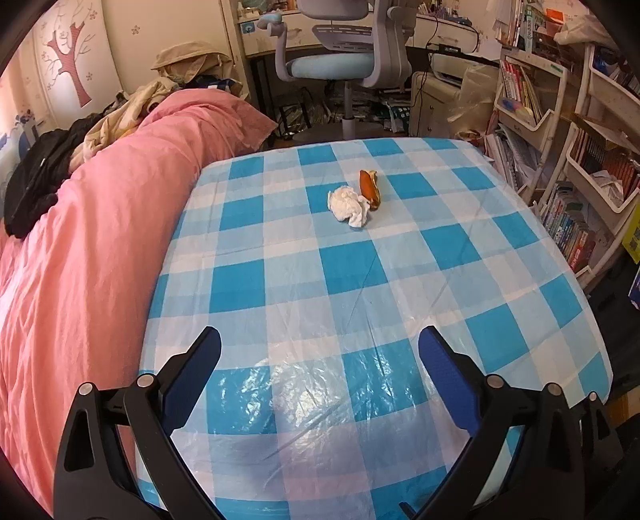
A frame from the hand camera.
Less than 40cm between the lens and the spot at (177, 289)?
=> Yes
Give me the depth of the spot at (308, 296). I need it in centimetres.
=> Around 21.9cm
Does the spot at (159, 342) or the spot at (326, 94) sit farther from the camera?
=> The spot at (326, 94)
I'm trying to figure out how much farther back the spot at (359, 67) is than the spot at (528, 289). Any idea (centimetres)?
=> Around 31.7cm
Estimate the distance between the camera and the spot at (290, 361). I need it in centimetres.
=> Around 18.2cm
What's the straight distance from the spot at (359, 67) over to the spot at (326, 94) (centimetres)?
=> Around 99.1cm
